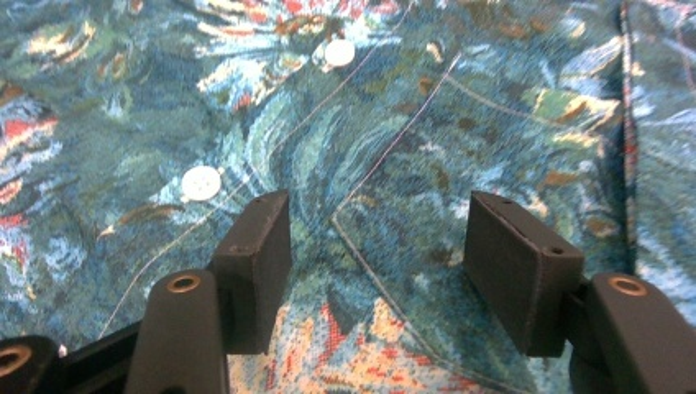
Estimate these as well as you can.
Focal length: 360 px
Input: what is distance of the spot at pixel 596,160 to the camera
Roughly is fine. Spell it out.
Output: twelve centimetres
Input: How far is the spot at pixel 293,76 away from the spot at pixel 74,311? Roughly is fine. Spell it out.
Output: eleven centimetres
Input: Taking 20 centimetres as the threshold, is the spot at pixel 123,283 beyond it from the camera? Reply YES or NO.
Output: NO
